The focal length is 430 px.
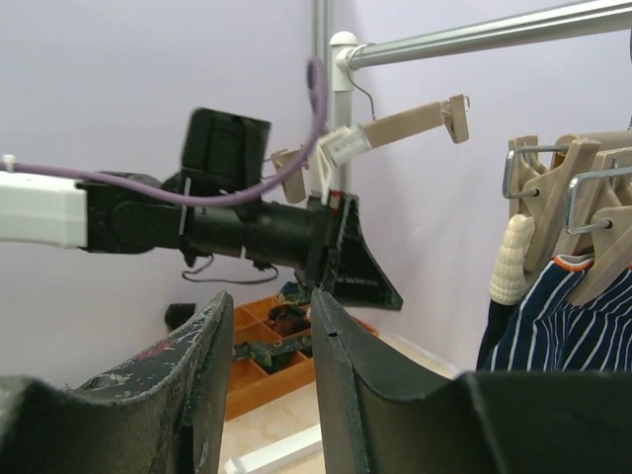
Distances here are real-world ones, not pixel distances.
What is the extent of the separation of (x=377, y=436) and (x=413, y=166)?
0.780 metres

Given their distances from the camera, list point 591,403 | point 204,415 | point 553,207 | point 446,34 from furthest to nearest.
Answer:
point 446,34 → point 553,207 → point 204,415 → point 591,403

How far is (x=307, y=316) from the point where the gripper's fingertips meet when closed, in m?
0.734

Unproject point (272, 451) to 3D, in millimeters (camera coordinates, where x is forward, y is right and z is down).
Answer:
(597, -63, 304)

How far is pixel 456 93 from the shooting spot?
2.320 ft

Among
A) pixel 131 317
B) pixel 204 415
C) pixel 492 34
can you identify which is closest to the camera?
pixel 204 415

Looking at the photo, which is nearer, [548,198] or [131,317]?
[548,198]

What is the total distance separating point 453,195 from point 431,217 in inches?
2.51

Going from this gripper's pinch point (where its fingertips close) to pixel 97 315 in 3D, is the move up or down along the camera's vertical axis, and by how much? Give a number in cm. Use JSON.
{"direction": "down", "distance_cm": 12.4}

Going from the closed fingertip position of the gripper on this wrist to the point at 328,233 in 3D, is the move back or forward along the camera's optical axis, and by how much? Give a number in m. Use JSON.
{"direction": "forward", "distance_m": 0.219}

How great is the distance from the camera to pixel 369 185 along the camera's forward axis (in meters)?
0.896

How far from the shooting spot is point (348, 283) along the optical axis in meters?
0.388

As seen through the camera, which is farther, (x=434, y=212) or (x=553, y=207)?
(x=434, y=212)

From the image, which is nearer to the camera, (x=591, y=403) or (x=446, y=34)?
(x=591, y=403)

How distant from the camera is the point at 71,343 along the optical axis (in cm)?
74.2

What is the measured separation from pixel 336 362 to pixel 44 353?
81.5cm

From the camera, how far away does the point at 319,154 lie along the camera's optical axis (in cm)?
36.5

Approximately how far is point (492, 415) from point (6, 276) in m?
0.806

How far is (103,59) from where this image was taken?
0.661 m

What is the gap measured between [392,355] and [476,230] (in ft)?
2.249

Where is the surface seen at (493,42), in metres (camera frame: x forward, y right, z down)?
(0.315, 0.127, -0.140)

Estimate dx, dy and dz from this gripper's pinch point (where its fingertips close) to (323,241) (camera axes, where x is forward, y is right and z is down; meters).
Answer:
(0.214, 0.020, -0.018)

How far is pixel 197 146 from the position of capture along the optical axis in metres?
0.345

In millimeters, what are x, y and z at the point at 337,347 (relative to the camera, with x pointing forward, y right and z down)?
(95, 4, 24)

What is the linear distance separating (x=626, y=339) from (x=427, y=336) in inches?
27.49

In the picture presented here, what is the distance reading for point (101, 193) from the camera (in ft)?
1.052

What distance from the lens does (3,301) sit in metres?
0.658
